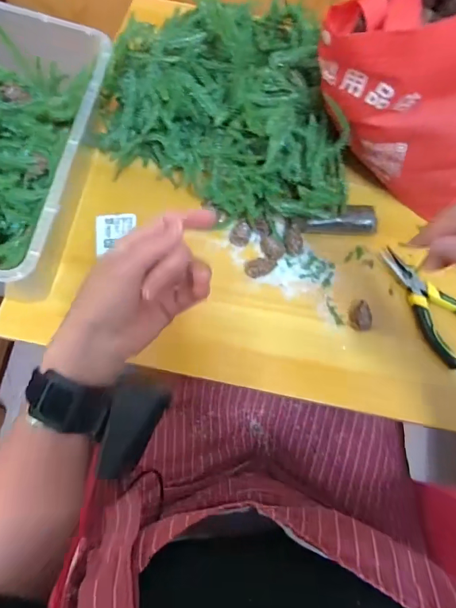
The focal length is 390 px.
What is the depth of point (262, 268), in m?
0.47
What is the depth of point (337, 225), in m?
0.48
